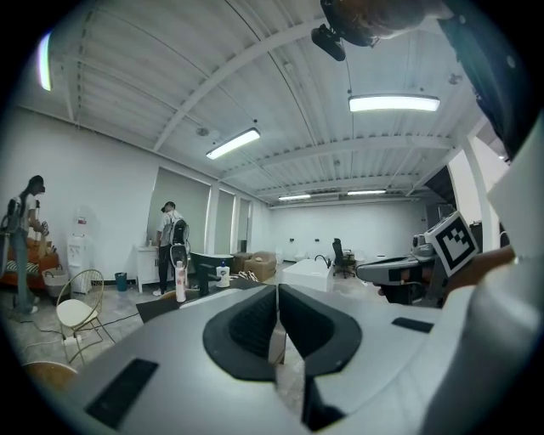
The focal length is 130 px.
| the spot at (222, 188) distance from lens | 384.6 cm |
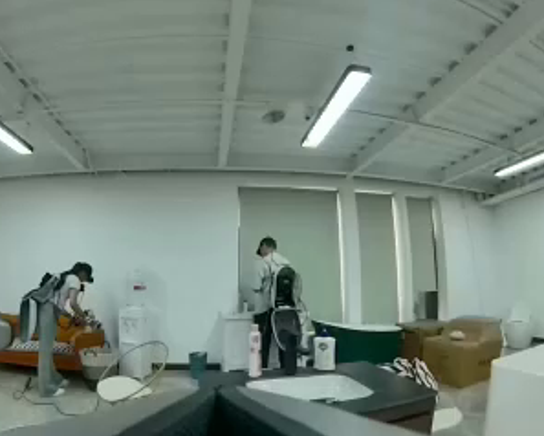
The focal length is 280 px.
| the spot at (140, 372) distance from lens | 262.4 cm |
